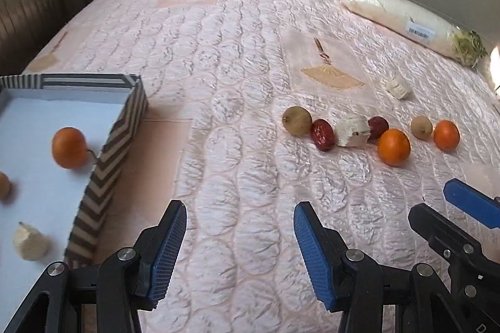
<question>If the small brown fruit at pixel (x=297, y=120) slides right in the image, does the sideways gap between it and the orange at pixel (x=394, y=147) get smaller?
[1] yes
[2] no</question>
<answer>[1]</answer>
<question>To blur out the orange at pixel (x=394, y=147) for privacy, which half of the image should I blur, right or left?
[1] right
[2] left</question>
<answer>[1]</answer>
